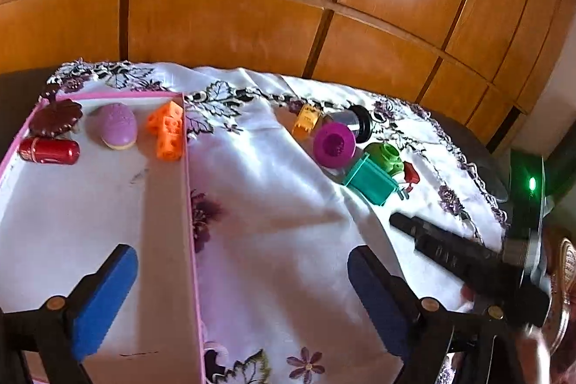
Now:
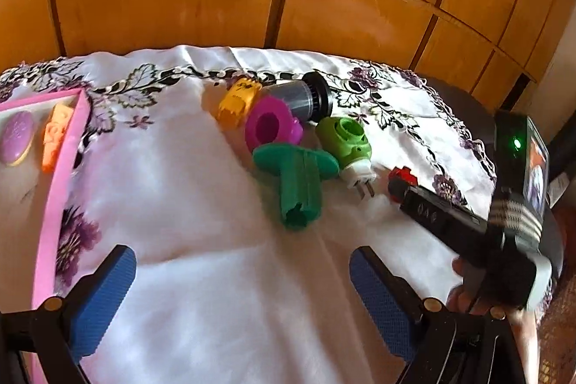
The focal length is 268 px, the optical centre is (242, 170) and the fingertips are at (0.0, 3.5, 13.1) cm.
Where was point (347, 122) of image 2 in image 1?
[388, 146]
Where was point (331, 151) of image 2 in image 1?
[381, 167]
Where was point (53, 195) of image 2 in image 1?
[186, 176]
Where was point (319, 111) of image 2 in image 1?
[362, 135]
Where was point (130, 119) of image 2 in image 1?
[221, 125]
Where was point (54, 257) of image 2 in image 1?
[189, 226]
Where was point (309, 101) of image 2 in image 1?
[357, 128]
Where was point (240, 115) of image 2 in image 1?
[310, 133]
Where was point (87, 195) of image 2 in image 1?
[203, 181]
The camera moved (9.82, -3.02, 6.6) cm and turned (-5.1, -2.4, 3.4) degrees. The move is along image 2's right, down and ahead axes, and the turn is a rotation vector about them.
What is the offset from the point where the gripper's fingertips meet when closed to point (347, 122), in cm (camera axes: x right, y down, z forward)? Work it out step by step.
Match in image 1: (388, 146)
Lens distortion: too large to triangulate
Estimated depth ≈ 24.4 cm
Right of the camera ≈ 10.2 cm
Down from the camera ≈ -4.6 cm
Offset = (right, down, depth) - fingertips = (10.2, -4.6, 24.4) - (0.0, 3.5, 13.1) = (10.2, -8.1, 11.3) cm
Between the fingers? no
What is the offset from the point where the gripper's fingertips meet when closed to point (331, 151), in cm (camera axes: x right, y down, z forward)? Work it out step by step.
Match in image 1: (381, 167)
Lens distortion: too large to triangulate
Estimated depth ≈ 23.7 cm
Right of the camera ≈ 8.2 cm
Down from the camera ≈ -1.7 cm
Offset = (right, down, depth) - fingertips = (8.2, -1.7, 23.7) - (0.0, 3.5, 13.1) = (8.2, -5.2, 10.6) cm
Between the fingers? no
